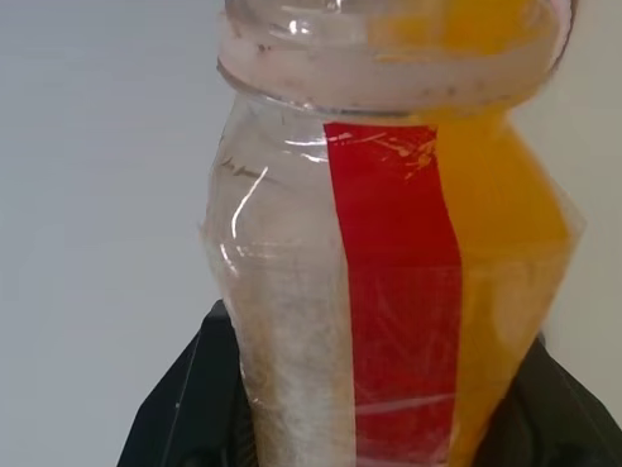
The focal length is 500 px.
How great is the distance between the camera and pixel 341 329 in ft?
0.196

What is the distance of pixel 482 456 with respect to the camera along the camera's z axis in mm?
70

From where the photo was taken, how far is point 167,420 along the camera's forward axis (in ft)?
0.199

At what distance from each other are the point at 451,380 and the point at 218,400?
0.030 m

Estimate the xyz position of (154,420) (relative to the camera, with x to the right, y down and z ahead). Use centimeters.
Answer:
(-2.0, 2.4, 6.1)

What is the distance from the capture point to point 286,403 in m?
0.064

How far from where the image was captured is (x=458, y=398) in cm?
6.3

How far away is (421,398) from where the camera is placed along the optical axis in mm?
62

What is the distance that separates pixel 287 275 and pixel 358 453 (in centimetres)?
2.7

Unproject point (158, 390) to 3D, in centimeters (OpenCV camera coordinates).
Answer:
(-2.0, 2.1, 6.5)

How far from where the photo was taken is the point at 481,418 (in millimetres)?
65

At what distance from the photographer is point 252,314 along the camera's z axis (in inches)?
2.47

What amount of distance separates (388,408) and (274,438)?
1.7 centimetres

